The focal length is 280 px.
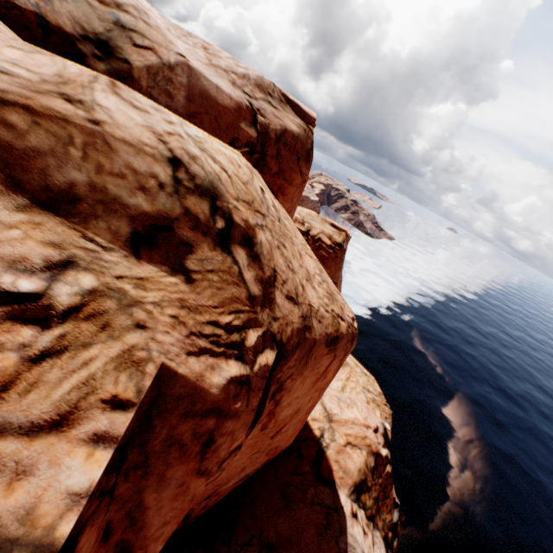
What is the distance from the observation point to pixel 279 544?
11.3m

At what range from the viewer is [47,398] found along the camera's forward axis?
8.59 feet

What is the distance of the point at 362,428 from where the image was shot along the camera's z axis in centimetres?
1515

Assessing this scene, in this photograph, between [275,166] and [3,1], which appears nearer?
[3,1]

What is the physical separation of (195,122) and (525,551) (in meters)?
52.5

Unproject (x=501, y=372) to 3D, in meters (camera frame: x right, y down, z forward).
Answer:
(54.39, 23.28, 66.81)

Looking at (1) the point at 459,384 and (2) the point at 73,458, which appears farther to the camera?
(1) the point at 459,384

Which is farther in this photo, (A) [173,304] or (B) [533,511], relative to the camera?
(B) [533,511]

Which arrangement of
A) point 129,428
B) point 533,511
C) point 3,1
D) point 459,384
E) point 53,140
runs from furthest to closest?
point 459,384 → point 533,511 → point 3,1 → point 53,140 → point 129,428

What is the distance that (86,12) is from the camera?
256 inches

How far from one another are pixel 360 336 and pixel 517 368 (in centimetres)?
5264

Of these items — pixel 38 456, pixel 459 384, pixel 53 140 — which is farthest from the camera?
pixel 459 384

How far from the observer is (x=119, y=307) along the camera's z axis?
3.55 meters

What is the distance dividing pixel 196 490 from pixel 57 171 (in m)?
4.90

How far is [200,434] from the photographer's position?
13.4 feet

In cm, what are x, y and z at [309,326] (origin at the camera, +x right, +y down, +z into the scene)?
(94, 140, 781)

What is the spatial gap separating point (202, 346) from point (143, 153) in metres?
3.26

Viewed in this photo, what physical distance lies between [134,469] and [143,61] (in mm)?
9059

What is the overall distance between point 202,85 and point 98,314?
8.67 meters

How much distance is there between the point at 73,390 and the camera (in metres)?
2.78

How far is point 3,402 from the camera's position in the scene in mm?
2408

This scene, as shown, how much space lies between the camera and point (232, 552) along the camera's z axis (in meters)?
10.7

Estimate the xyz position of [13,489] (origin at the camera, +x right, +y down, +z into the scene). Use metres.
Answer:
(-2.13, 1.72, 2.24)
